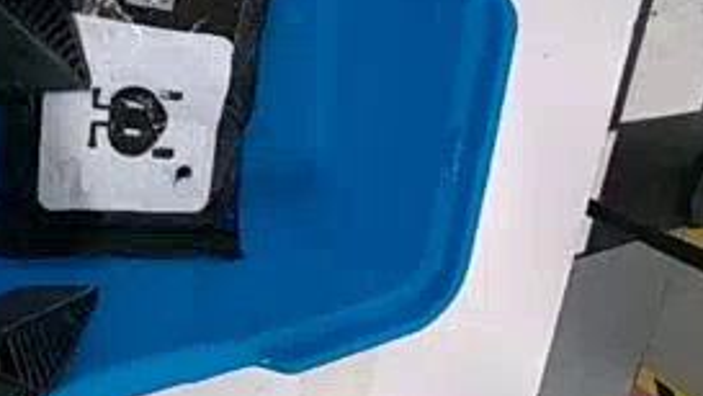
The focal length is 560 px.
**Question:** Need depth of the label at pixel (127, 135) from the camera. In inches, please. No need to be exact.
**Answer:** 8

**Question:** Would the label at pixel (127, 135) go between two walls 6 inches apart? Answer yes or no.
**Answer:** Yes.

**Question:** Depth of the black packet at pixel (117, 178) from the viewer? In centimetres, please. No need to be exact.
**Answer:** 19

